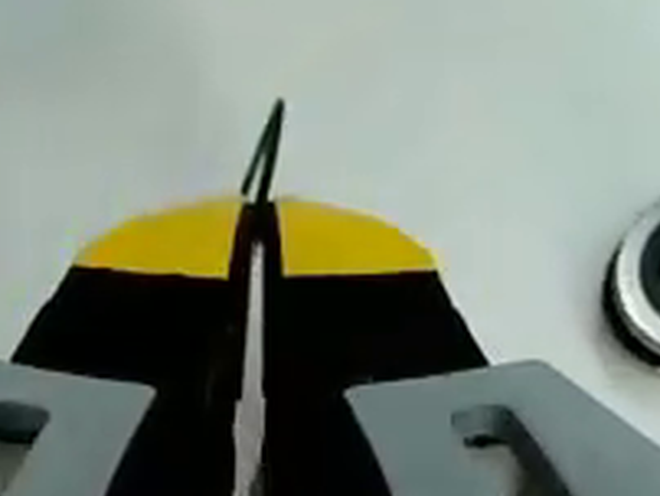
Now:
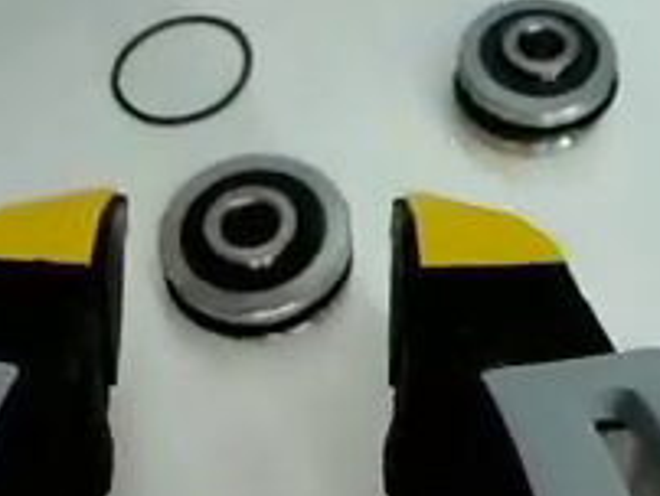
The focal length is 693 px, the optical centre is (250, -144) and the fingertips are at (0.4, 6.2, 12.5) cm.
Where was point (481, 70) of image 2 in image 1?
[634, 287]
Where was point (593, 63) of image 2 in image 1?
out of view
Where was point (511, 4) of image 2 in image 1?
out of view
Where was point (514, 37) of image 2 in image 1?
out of view
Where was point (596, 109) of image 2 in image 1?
out of view
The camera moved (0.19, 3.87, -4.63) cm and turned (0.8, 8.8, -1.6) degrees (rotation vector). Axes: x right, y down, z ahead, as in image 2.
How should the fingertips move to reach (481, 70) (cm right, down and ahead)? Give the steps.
Match in image 1: (634, 287)
Lens distortion: too large to triangulate
Estimated depth ~ 15.7 cm
Right of the camera ~ 5.6 cm
Down from the camera ~ 5.2 cm
From the fingertips = (right, down, depth) - fingertips = (5.6, 5.2, 15.7) - (0.4, 6.2, 12.5) = (5.2, -1.0, 3.2) cm
Between the fingers? no
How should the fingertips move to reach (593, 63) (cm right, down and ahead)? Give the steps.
Match in image 1: out of view, so can't triangulate
Estimated depth ~ 15.1 cm
Right of the camera ~ 8.5 cm
Down from the camera ~ 5.1 cm
From the fingertips = (right, down, depth) - fingertips = (8.5, 5.1, 15.1) - (0.4, 6.2, 12.5) = (8.1, -1.1, 2.6) cm
Between the fingers? no
